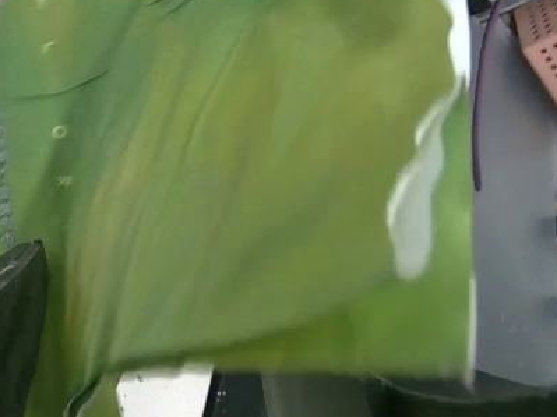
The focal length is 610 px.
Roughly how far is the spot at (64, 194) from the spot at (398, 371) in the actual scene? 91 millimetres
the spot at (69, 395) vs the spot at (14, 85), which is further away the spot at (14, 85)
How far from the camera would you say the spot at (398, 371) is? 78 millimetres
